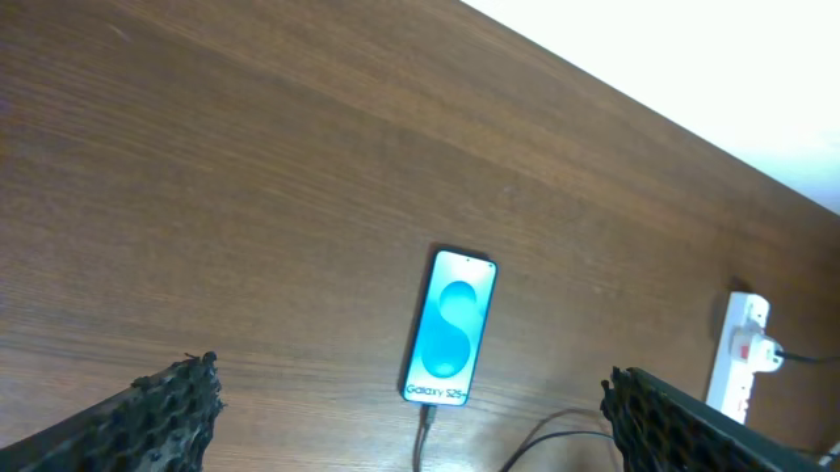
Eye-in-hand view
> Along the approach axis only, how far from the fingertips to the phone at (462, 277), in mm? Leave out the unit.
312
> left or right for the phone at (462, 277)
right
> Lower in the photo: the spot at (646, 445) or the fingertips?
the spot at (646, 445)
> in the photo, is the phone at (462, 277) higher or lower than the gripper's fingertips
higher
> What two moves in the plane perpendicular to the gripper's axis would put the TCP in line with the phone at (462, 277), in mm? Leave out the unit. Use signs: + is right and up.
43, -162
